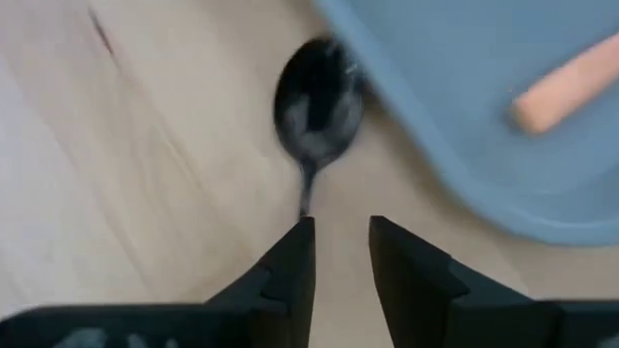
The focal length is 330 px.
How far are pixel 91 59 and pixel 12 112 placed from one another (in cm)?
4.4

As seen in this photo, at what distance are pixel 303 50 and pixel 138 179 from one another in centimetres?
9.7

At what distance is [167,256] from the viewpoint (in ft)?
0.501

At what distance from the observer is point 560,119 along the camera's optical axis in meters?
0.158

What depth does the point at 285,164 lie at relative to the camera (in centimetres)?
15.7

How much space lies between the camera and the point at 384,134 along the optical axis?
0.520 ft

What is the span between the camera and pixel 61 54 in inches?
6.35

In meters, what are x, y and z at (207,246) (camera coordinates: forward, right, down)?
(0.153, -0.047, 0.033)

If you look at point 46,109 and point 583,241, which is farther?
point 46,109

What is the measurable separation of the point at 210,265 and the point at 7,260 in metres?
0.092

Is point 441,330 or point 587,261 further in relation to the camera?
point 587,261

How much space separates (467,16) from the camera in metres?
0.164

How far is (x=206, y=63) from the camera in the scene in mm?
162

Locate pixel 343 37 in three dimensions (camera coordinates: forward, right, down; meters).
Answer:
(0.145, 0.015, -0.060)

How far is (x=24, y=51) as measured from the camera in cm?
16.1

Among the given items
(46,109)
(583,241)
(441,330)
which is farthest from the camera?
(46,109)

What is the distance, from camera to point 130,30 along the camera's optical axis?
6.41 inches

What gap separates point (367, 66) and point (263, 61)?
51 millimetres

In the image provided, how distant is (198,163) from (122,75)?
0.057m

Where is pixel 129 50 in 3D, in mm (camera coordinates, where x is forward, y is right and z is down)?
(162, -87, -60)

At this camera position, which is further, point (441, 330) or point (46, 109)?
point (46, 109)

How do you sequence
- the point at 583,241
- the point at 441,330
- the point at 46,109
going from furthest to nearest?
the point at 46,109, the point at 583,241, the point at 441,330

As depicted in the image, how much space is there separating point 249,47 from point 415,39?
0.267ft
